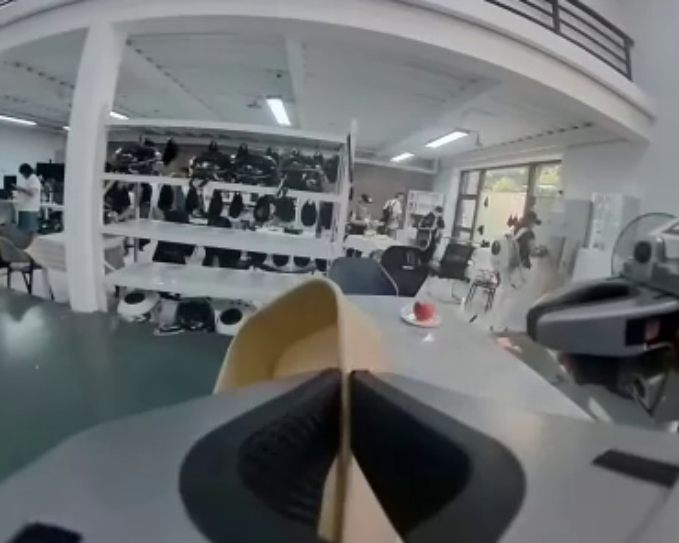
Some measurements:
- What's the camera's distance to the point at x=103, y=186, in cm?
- 178.8 centimetres
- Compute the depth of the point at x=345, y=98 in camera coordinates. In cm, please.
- 348.6 centimetres
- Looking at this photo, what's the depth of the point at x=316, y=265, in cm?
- 262.7 centimetres
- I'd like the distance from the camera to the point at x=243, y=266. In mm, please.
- 2859 millimetres
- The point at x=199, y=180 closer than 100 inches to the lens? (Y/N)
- Y
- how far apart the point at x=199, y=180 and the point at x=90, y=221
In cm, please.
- 103.8 centimetres
